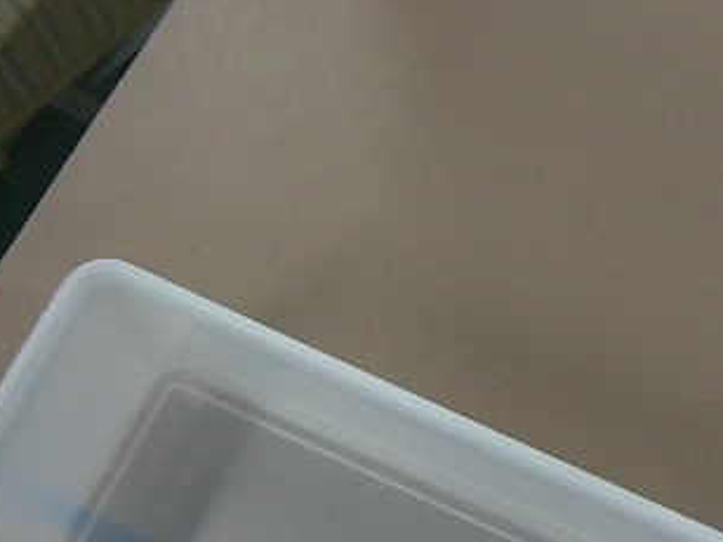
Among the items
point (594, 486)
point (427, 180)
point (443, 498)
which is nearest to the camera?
point (594, 486)

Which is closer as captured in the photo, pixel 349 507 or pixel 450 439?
pixel 450 439

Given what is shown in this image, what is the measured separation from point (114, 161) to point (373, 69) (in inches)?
4.98

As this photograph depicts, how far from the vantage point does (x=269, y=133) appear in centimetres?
51.3

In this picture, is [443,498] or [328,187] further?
[328,187]

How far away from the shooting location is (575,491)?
0.362 metres

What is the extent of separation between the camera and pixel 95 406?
455 mm

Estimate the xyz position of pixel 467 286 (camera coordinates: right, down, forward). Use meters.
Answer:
(0.047, 0.007, 0.481)

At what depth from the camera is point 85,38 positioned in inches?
53.44

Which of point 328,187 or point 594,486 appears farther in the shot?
point 328,187

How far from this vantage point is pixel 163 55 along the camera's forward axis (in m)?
0.531

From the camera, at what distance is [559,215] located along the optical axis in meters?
0.488

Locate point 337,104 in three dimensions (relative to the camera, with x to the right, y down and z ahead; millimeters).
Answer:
(-11, -78, 515)

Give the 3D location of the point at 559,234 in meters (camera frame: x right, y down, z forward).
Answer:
(0.089, -0.016, 0.485)

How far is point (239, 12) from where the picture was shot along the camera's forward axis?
53.6cm

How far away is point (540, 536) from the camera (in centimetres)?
44.2

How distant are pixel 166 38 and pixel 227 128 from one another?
0.189ft

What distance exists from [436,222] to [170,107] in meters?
0.137

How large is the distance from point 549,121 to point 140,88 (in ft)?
0.632

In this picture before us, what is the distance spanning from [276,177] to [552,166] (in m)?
0.126

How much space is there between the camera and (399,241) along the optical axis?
0.490 m

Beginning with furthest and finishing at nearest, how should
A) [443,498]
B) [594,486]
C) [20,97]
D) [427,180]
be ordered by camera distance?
[20,97] → [427,180] → [443,498] → [594,486]
